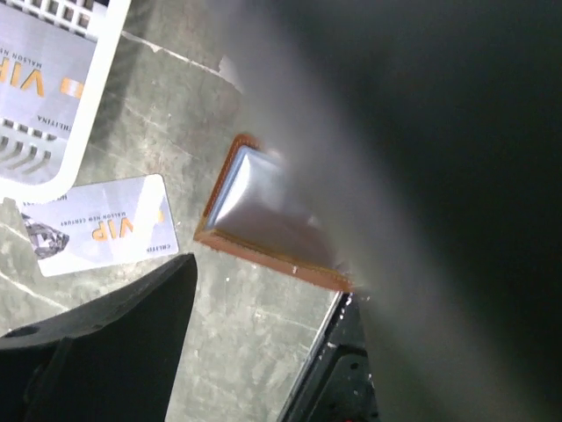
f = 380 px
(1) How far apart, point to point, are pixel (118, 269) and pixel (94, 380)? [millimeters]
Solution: Looks like 183 millimeters.
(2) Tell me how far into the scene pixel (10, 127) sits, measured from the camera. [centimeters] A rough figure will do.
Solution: The camera is 22 centimeters from pixel (10, 127).
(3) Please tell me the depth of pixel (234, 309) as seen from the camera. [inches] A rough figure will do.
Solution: Depth: 11 inches.
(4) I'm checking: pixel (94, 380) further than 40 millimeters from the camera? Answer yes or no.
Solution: Yes.
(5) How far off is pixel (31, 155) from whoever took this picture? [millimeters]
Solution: It's about 221 millimeters away.
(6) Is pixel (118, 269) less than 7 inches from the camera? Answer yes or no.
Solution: No.
